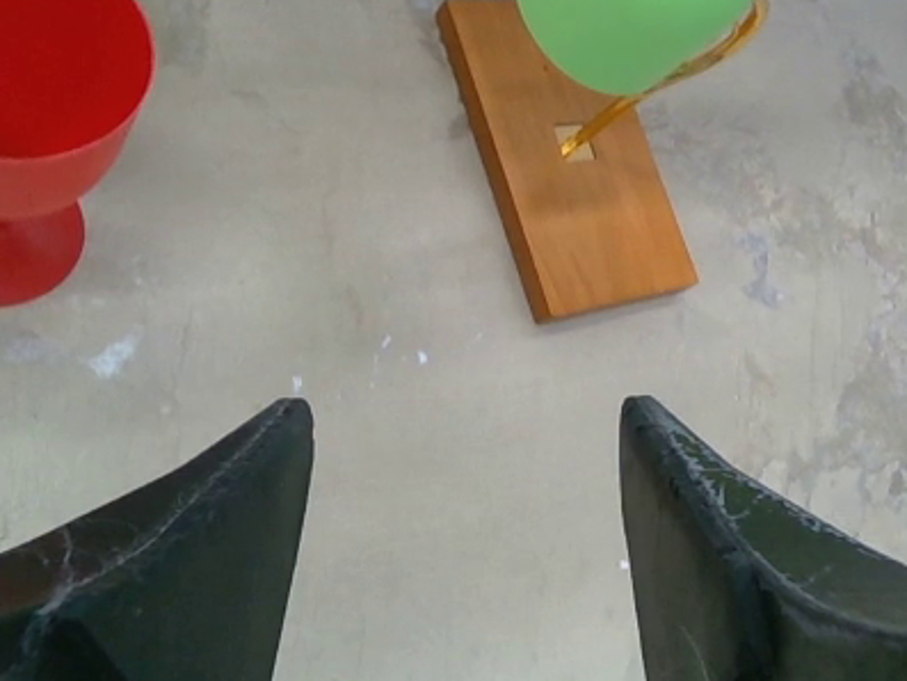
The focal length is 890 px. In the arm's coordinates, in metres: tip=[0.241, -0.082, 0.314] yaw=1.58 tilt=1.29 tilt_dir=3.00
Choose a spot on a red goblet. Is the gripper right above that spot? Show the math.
Red goblet: at (7, 58)
Going straight down, the gripper lands at: (167, 566)
Error right in the image ≈ -0.099 m
Error up in the image ≈ 0.162 m
Image right, in the arm's axes = (cos(yaw), sin(yaw)) = (cos(1.58), sin(1.58)) = (-0.009, 1.000)
Image up, in the arm's axes = (-sin(yaw), cos(yaw)) = (-1.000, -0.009)
Move = error right × image right + error up × image up = -0.099 × (-0.009, 1.000) + 0.162 × (-1.000, -0.009) = (-0.161, -0.100) m
New position = tip + move = (0.241, -0.082) + (-0.161, -0.100) = (0.080, -0.182) m
Distance to move = √((-0.161)² + (-0.100)²) = 0.190 m
Lined up (within 0.02 m)? 0.190 ≥ 0.02, so no
